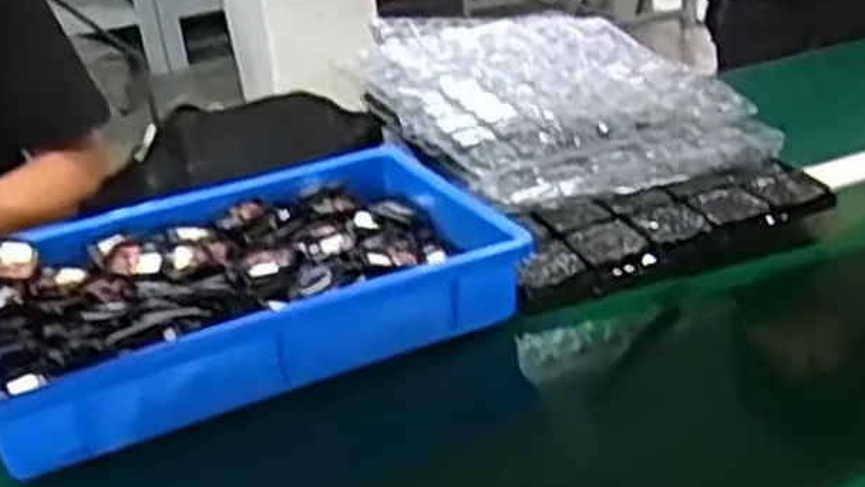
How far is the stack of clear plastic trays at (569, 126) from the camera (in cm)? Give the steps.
Edges: (379, 115), (757, 107)
Physical size ≈ 34.7 cm
Size in pixels = √((757 − 379)² + (115 − 107)²) = 378 px
Focal length ≈ 1000 px
Distance = focal length × physical size ÷ size in pixels = 1000 × 34.7 ÷ 378 = 91.8 cm
